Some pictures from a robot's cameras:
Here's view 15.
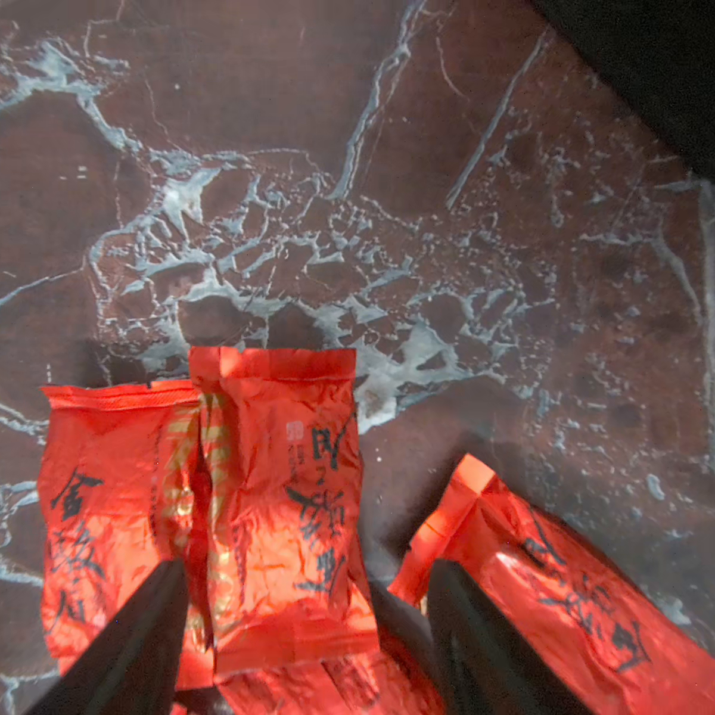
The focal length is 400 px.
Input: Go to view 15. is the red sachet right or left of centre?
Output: right
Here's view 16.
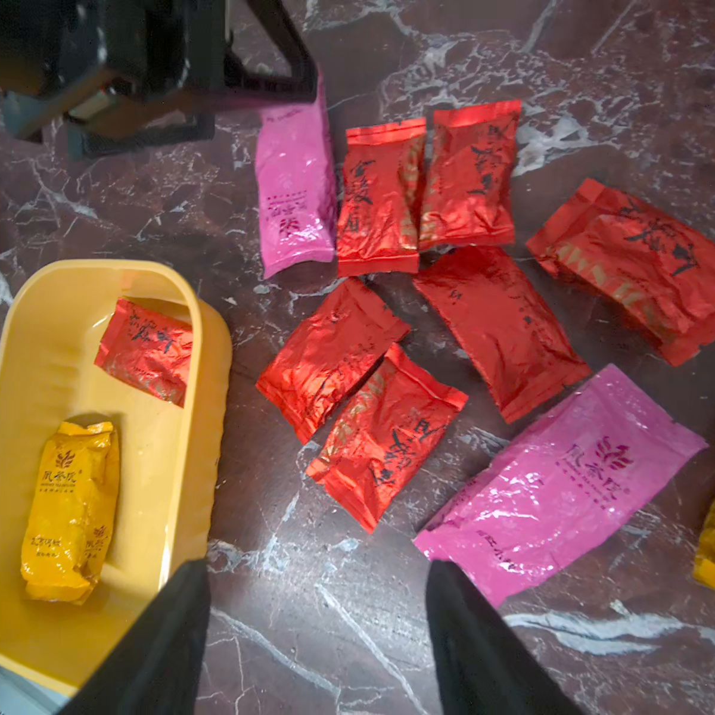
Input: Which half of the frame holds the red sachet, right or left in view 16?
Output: right
